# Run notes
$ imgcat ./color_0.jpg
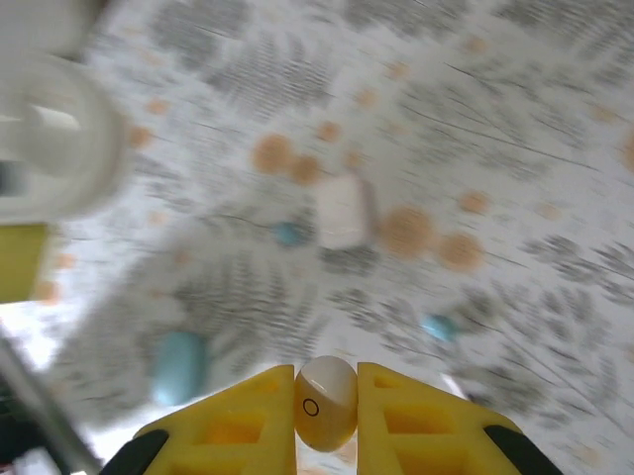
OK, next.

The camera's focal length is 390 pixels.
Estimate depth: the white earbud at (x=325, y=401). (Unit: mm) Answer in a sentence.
The camera is 82 millimetres from the white earbud at (x=325, y=401).
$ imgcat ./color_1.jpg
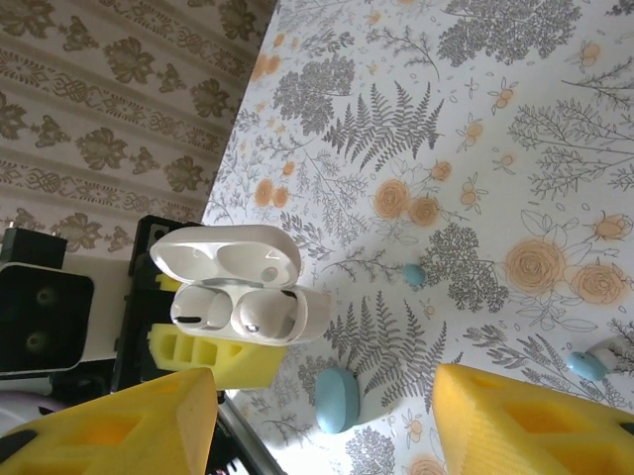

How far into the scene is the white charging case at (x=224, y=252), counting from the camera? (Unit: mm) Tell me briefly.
Around 129 millimetres.
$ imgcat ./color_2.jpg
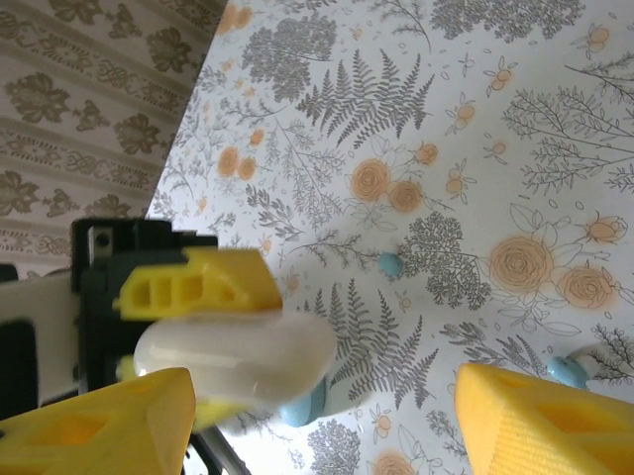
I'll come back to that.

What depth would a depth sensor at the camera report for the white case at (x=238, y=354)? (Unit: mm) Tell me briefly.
About 109 millimetres from the camera.
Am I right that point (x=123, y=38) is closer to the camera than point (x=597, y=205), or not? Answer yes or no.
no
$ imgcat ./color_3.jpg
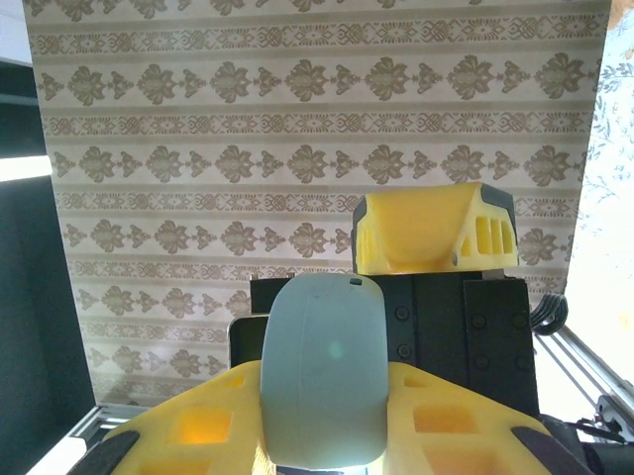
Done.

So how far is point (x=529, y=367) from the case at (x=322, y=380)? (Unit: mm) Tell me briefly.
Roughly 111 millimetres in a straight line.
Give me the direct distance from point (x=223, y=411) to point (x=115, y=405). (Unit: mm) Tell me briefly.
1006 millimetres
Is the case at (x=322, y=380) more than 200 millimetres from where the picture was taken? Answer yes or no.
no
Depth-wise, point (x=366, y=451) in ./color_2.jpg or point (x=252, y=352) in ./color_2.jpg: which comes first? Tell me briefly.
Should be point (x=252, y=352) in ./color_2.jpg.
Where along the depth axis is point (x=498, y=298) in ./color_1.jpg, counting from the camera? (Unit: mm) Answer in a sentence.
The depth is 301 millimetres.
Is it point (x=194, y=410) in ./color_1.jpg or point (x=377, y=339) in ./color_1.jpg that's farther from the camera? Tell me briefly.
Point (x=377, y=339) in ./color_1.jpg.
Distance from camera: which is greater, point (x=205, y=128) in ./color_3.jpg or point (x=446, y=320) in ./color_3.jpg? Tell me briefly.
Probably point (x=205, y=128) in ./color_3.jpg.
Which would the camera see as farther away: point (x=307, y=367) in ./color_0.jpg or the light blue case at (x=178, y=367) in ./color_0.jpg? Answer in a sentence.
The light blue case at (x=178, y=367) in ./color_0.jpg is further away.
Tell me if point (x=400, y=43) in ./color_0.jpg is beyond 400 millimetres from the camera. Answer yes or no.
no
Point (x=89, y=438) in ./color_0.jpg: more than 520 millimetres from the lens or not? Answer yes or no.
no
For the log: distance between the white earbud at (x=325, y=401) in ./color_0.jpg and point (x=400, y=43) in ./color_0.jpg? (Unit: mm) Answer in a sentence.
I get 335 millimetres.
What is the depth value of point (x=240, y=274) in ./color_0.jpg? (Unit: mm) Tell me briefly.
342 millimetres.
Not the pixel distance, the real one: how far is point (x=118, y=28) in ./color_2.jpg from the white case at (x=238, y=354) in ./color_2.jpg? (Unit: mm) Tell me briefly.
Best guess: 608 millimetres.
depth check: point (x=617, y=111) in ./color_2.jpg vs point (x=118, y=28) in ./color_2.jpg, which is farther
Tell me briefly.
Farther: point (x=118, y=28) in ./color_2.jpg
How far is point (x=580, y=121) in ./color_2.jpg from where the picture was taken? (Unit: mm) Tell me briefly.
Depth: 262 millimetres.
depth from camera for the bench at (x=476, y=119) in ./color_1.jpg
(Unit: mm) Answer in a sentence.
Its depth is about 340 millimetres.
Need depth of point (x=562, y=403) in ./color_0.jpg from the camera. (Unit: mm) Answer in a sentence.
The camera is 234 millimetres from point (x=562, y=403) in ./color_0.jpg.
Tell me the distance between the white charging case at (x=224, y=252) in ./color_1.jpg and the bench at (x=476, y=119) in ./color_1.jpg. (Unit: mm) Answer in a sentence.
The distance is about 293 millimetres.
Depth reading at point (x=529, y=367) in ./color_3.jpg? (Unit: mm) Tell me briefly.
Looks like 149 millimetres.
